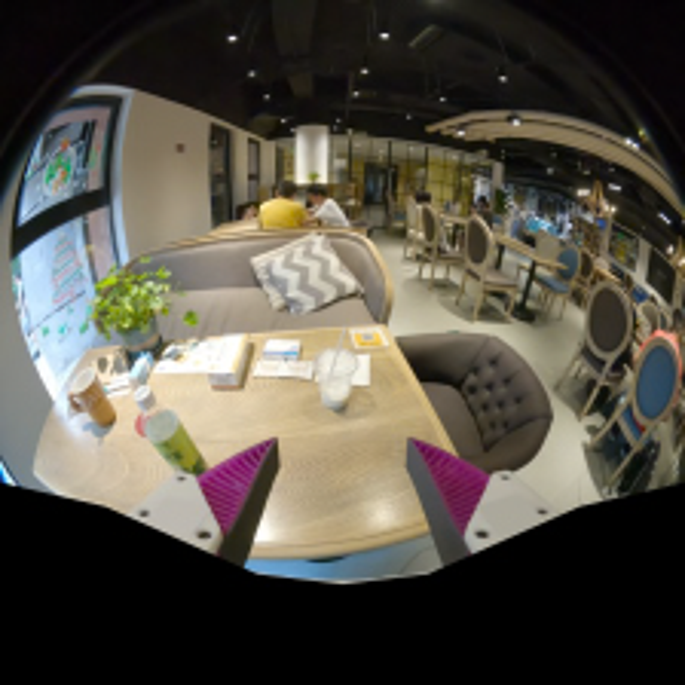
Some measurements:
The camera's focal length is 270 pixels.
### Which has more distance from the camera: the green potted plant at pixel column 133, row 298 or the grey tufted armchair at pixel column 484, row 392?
The grey tufted armchair

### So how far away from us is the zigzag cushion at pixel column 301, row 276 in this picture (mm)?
Approx. 1352 mm

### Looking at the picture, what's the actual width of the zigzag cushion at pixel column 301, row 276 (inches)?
Approx. 17.9 in

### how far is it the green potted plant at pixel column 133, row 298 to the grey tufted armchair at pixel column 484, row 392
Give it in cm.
Approx. 116.4 cm

